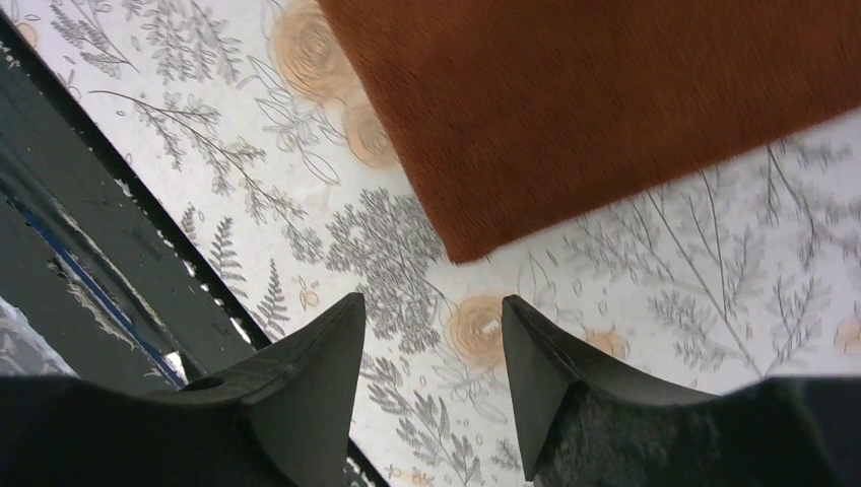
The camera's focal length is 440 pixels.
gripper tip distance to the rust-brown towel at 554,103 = 8 centimetres
